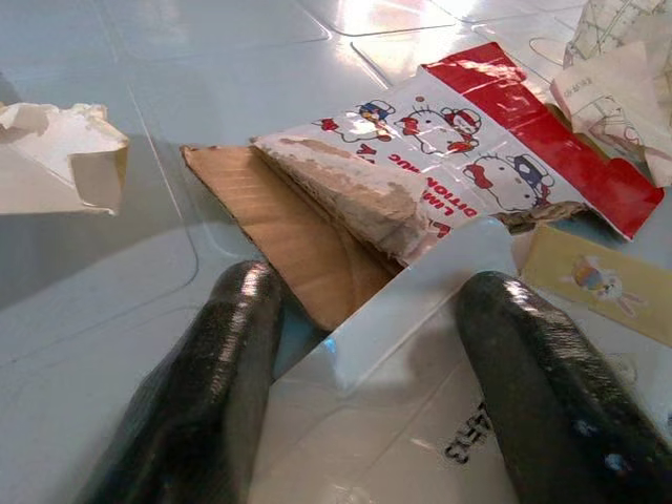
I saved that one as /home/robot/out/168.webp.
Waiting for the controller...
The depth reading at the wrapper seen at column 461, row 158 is 151mm.
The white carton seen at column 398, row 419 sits 95mm from the camera.
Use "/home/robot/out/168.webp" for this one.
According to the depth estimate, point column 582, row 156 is 166mm from the camera.
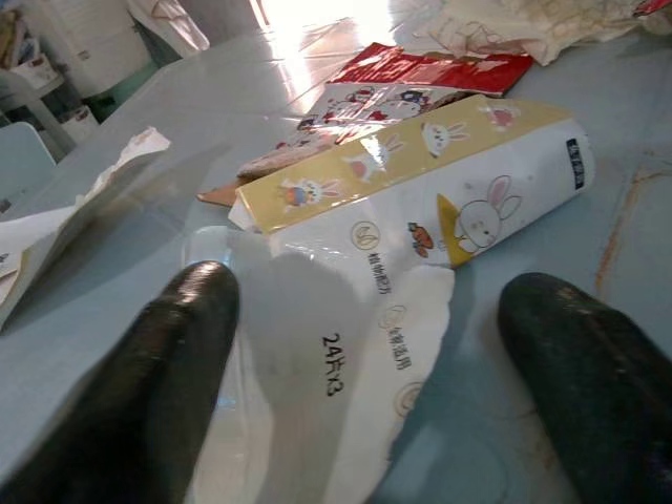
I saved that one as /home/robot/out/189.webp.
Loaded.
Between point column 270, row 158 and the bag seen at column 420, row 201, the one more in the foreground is the bag seen at column 420, row 201.
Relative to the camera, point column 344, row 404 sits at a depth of 97mm.
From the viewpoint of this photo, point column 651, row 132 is 146mm away.
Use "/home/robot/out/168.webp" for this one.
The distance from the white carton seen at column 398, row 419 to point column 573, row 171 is 113mm.
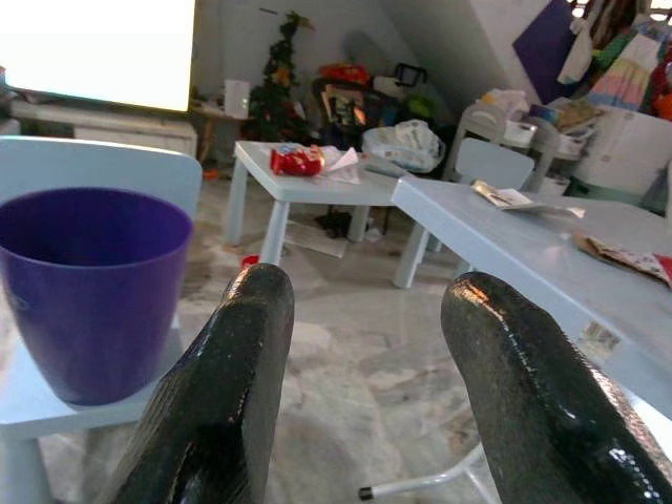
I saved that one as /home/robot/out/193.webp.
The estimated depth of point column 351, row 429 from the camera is 1133mm.
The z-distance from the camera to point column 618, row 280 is 520mm.
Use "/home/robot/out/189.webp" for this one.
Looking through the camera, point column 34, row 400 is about 145mm away.
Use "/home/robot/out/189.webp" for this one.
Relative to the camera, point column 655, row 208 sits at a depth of 119mm.
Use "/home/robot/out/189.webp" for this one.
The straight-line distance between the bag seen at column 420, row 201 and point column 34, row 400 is 146mm.
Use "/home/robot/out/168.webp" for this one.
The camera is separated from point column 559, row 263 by 120mm.
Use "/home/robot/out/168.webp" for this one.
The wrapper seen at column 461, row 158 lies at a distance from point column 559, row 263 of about 51mm.
